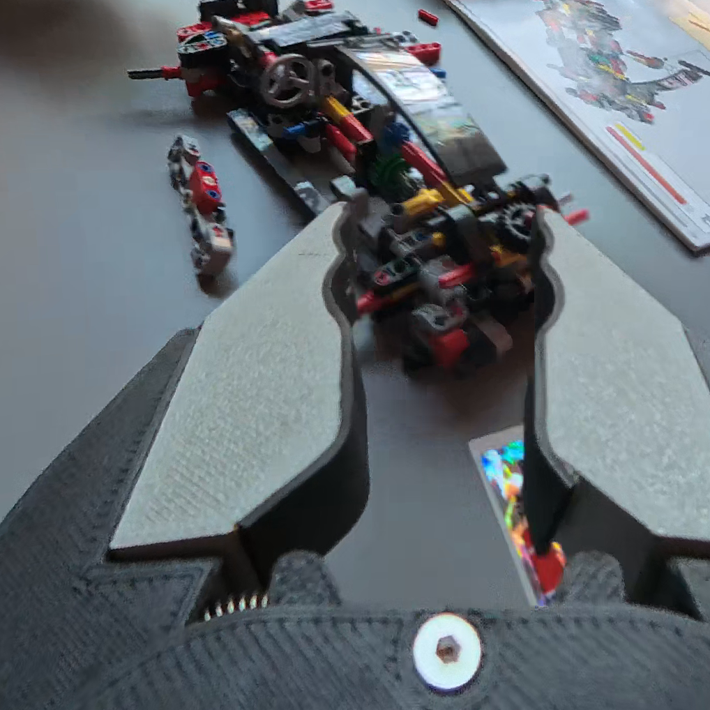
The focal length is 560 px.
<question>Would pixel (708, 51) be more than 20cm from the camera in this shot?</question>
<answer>Yes.</answer>
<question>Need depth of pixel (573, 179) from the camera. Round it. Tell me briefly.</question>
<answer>Close to 27cm.</answer>
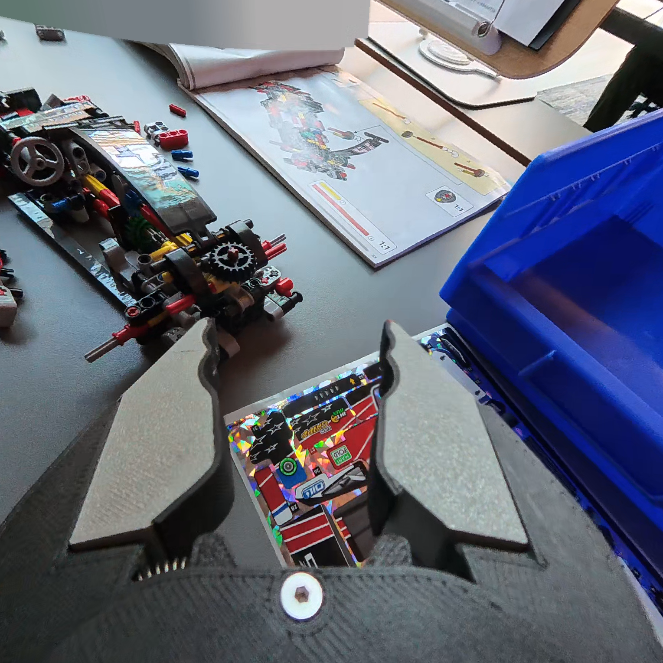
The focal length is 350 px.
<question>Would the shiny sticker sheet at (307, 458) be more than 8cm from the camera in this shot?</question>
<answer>Yes.</answer>
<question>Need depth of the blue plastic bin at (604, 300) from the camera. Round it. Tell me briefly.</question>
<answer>Close to 29cm.</answer>
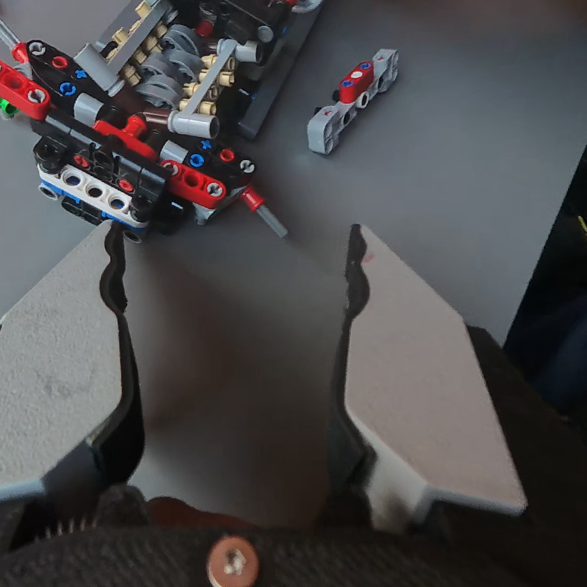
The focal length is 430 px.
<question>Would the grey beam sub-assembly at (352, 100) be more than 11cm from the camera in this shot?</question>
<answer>Yes.</answer>
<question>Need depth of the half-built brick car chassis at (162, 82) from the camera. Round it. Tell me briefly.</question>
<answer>Close to 14cm.</answer>
